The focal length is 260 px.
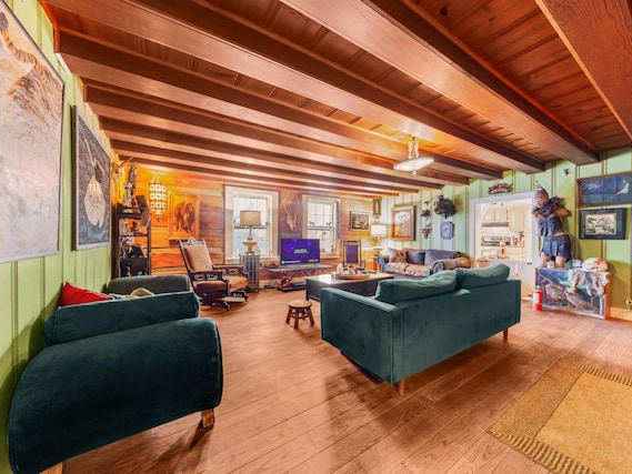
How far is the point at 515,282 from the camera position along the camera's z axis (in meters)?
2.81

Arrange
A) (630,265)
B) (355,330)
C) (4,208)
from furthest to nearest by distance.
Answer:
(630,265) → (355,330) → (4,208)

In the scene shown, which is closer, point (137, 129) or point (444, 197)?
point (137, 129)

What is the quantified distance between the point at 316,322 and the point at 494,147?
3.27 metres

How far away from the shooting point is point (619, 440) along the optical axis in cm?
140

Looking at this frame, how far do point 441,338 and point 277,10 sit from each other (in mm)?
2493

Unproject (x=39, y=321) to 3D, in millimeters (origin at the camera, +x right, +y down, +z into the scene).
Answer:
(-1447, 444, 1445)

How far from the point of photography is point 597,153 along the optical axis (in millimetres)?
3619

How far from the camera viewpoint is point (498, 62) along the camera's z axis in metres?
1.78

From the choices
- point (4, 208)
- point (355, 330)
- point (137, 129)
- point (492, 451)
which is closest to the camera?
point (4, 208)

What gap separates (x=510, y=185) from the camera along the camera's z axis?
15.3 feet

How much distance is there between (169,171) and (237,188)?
4.15 ft

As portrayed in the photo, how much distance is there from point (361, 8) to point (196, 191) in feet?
15.2

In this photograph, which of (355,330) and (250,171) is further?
(250,171)

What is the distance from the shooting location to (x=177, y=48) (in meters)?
1.56

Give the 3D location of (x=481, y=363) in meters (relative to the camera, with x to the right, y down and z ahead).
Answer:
(1.51, 1.16, 2.29)

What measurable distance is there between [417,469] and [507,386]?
1.15 metres

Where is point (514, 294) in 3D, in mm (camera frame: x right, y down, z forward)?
(2214, 643, 2776)

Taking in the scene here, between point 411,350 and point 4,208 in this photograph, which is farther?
point 411,350

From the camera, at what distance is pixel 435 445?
143 cm

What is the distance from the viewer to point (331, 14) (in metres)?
1.28

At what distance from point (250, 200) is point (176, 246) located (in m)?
1.73

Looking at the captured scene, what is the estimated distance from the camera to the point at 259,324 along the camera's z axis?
3401mm
